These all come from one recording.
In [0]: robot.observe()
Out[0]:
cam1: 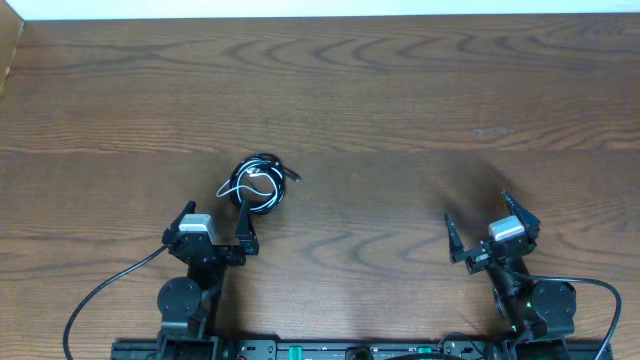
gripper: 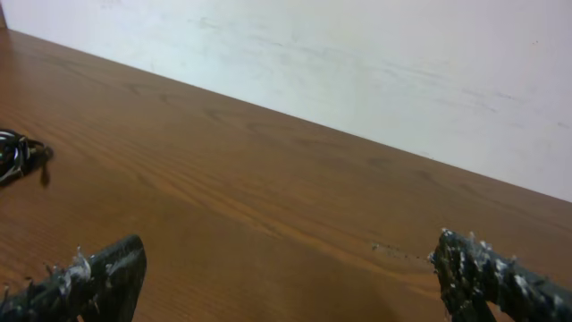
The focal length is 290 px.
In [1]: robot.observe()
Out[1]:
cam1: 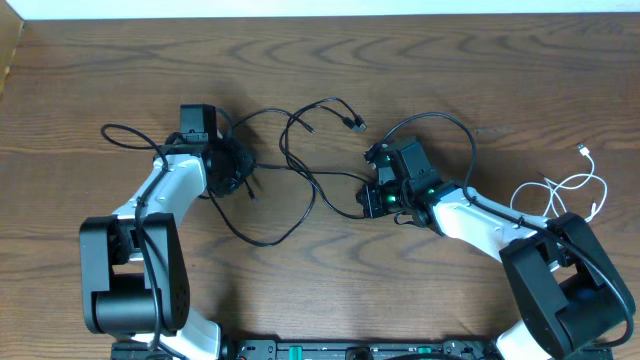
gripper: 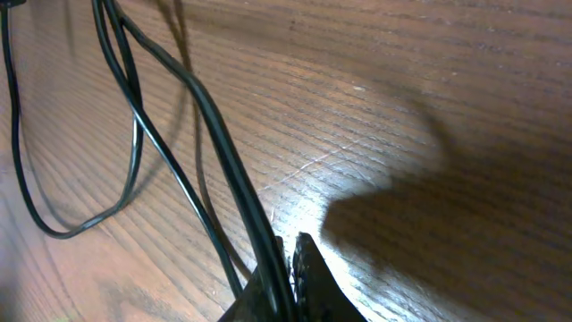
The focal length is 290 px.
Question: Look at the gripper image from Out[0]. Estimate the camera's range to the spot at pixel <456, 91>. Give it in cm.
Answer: 50.3 cm

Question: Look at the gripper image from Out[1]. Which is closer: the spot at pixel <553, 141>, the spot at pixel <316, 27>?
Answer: The spot at pixel <553, 141>

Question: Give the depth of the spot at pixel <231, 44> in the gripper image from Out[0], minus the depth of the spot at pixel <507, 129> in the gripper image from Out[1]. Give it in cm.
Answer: 51.0 cm

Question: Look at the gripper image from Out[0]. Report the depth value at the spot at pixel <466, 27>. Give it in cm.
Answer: 46.0 cm

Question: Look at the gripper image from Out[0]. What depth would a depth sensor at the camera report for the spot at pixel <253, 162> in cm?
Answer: 44.8 cm

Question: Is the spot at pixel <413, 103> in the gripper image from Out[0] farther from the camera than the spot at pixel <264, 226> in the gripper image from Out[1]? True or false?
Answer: True

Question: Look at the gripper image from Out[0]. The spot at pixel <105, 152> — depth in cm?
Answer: 40.2 cm

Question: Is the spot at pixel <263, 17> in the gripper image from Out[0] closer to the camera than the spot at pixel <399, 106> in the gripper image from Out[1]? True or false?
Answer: False

